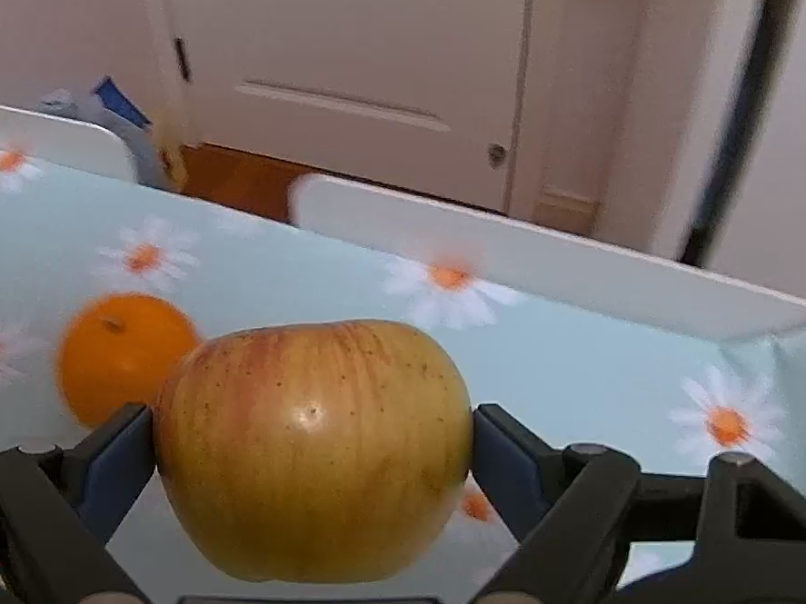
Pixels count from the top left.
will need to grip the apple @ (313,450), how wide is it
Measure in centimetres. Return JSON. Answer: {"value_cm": 5.9}
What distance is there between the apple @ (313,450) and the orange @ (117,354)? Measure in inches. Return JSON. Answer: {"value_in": 6.0}
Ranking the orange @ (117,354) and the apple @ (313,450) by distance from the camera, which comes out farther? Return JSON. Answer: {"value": "orange"}
